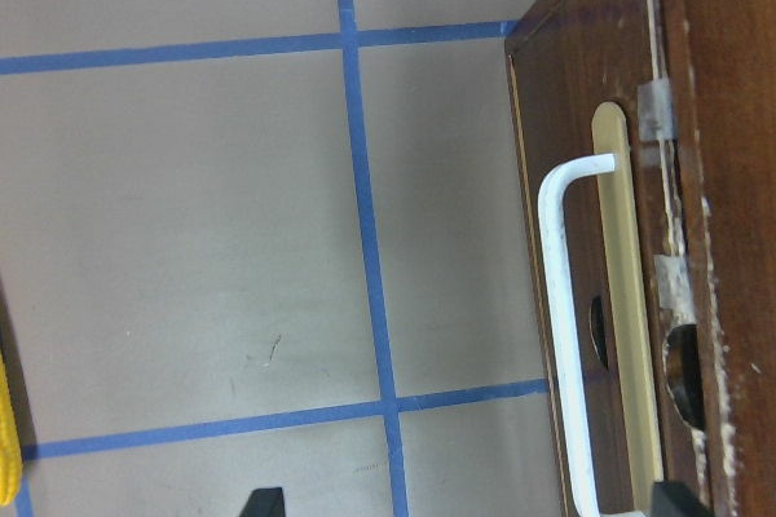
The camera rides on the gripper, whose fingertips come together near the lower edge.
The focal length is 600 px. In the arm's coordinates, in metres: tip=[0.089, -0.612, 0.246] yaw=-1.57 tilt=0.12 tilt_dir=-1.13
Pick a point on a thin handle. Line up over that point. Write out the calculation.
Thin handle: at (568, 359)
Going straight down, the gripper lands at: (400, 346)
Error right in the image ≈ 0.062 m
Error up in the image ≈ 0.017 m, ignoring height (the point only appears below the landing spot because of the viewpoint)
Image right, in the arm's axes = (cos(yaw), sin(yaw)) = (cos(-1.57), sin(-1.57)) = (0.001, -1.000)
Image up, in the arm's axes = (-sin(yaw), cos(yaw)) = (1.000, 0.001)
Move = error right × image right + error up × image up = 0.062 × (0.001, -1.000) + 0.017 × (1.000, 0.001) = (0.017, -0.062) m
New position = tip + move = (0.089, -0.612) + (0.017, -0.062) = (0.106, -0.674) m
Distance to move = √(0.017² + (-0.062)²) = 0.064 m
Lined up already (within 0.02 m)? 0.064 ≥ 0.02, so no
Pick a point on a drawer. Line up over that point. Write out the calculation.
Drawer: at (536, 127)
Going straight down, the gripper lands at: (400, 346)
Error right in the image ≈ 0.080 m
Error up in the image ≈ 0.136 m
Image right, in the arm's axes = (cos(yaw), sin(yaw)) = (cos(-1.57), sin(-1.57)) = (0.001, -1.000)
Image up, in the arm's axes = (-sin(yaw), cos(yaw)) = (1.000, 0.001)
Move = error right × image right + error up × image up = 0.080 × (0.001, -1.000) + 0.136 × (1.000, 0.001) = (0.136, -0.080) m
New position = tip + move = (0.089, -0.612) + (0.136, -0.080) = (0.225, -0.692) m
Distance to move = √(0.136² + (-0.080)²) = 0.158 m
Lined up already (within 0.02 m)? 0.158 ≥ 0.02, so no
